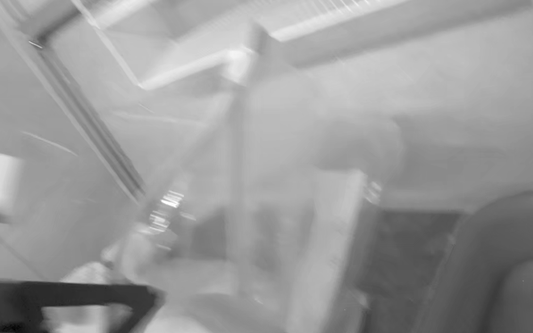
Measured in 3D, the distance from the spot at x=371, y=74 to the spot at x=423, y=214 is 189 mm.
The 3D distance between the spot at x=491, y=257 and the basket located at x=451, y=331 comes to 87 mm.
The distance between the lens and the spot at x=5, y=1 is 628 mm.
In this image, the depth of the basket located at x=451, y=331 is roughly 290 mm.
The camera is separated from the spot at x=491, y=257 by 338 mm.
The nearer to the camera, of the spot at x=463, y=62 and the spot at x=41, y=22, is the spot at x=463, y=62.
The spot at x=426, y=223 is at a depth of 480 mm.
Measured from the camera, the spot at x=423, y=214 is 496 mm away.
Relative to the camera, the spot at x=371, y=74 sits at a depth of 450 mm.
